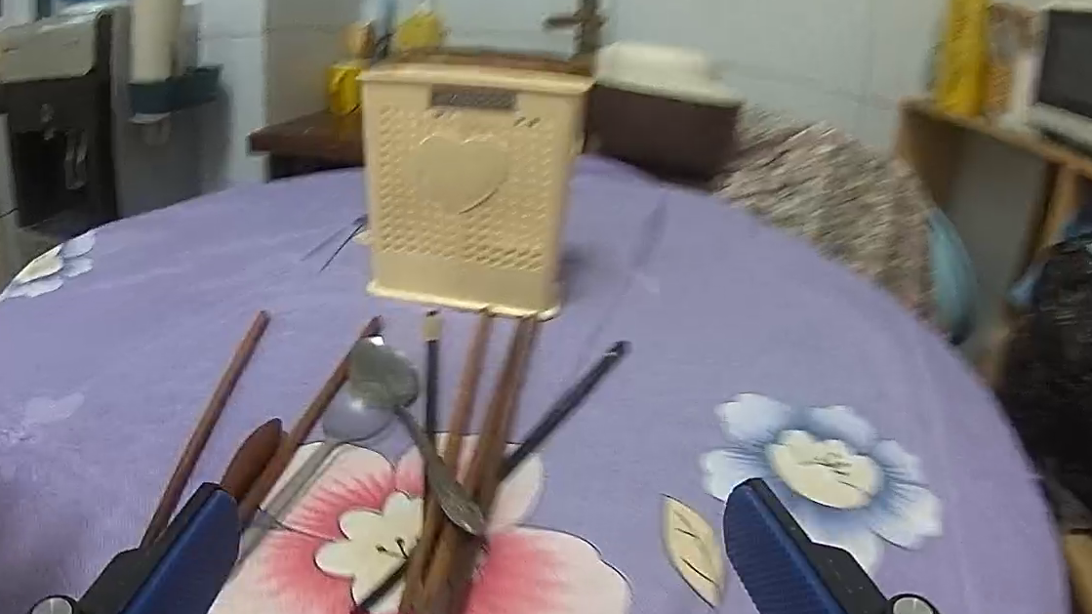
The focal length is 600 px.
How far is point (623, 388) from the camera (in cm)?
33.5
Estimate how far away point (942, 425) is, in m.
0.299
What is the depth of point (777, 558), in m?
0.088
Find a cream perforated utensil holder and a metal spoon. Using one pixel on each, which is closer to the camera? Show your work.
Cream perforated utensil holder: at (470, 153), depth ≈ 35.8 cm
Metal spoon: at (384, 378), depth ≈ 31.3 cm
Depths: 31.3 < 35.8
Answer: metal spoon
